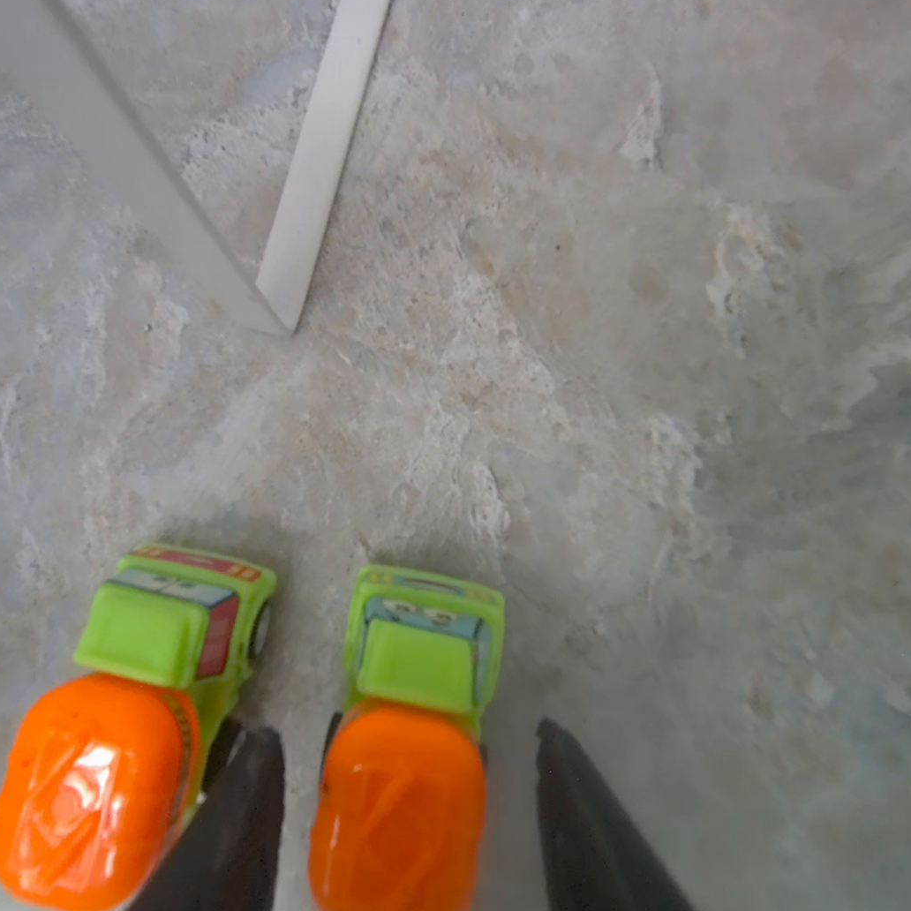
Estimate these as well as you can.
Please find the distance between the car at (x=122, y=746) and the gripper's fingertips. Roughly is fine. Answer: 4 cm, roughly.
